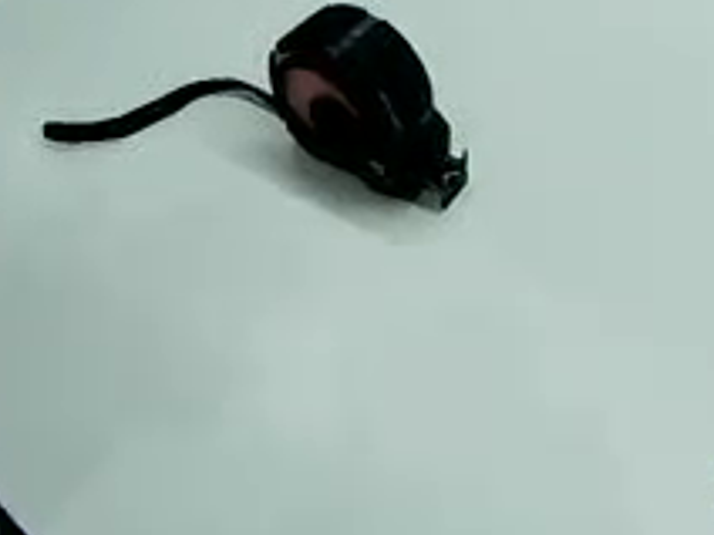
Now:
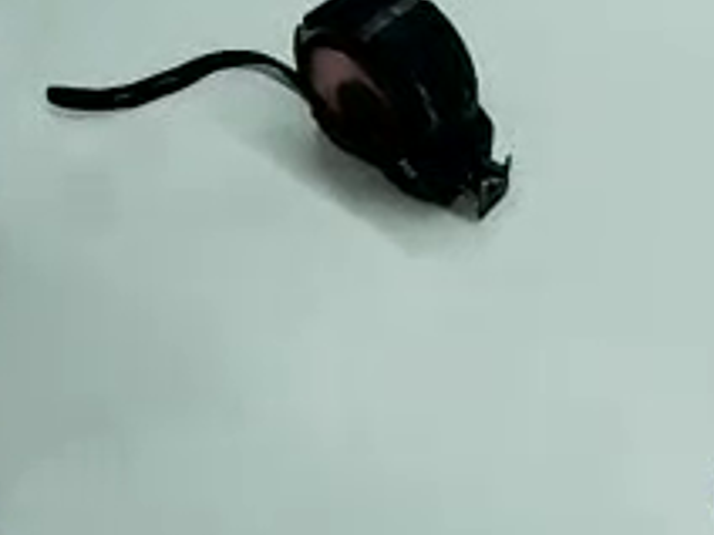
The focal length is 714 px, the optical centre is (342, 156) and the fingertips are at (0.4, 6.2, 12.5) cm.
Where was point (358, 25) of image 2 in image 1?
[324, 46]
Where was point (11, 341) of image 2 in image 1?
[31, 351]
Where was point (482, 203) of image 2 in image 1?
[445, 194]
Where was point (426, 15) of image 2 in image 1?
[383, 33]
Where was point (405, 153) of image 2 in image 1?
[375, 155]
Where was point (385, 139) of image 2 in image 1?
[356, 146]
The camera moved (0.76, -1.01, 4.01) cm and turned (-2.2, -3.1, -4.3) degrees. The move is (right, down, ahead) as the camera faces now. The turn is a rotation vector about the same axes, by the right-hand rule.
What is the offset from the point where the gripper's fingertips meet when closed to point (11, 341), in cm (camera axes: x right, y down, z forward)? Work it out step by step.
Match in image 1: (31, 351)
Lens distortion: large, but it mostly cancels out here
With the camera's turn undone = (31, 351) rotated by (2.2, 3.1, 4.3) degrees = (66, 296)
Shift in x = 66 - 11 = 55 px
Pixels from centre = 66 - 342 = -276 px
Depth = (focal length * move right - pixels from centre * move ahead) / shift = (714 * 0.76 - (-276) * 4.01) / 55 = (542.64 - (-1106.76)) / 55 = 1649.4 / 55 = 30.0 cm
Right of the camera: about -15.4 cm
Down from the camera: about 8.7 cm
Offset = (right, down, depth) - fingertips = (-15.4, 8.7, 30.0) - (0.4, 6.2, 12.5) = (-15.8, 2.5, 17.5) cm
If I closed now, would that point be between the fingertips? no
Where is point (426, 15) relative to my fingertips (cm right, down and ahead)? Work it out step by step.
Match in image 1: (383, 33)
Lens distortion: small
With the camera's turn undone = (383, 33) rotated by (2.2, 3.1, 4.3) degrees = (433, 9)
Shift in x = 433 - 426 = 7 px, too small to triangulate
Depth: about 28.8 cm
Right of the camera = (x - centre x) * depth / focal length = (426 - 342) * 28.8 / 714 = 3.4 cm
Down from the camera = (y - centre y) * depth / focal length = (15 - 156) * 28.8 / 714 = -5.7 cm
Offset = (right, down, depth) - fingertips = (3.4, -5.7, 28.8) - (0.4, 6.2, 12.5) = (3.0, -11.9, 16.3) cm
If I closed now, would that point be between the fingertips? no
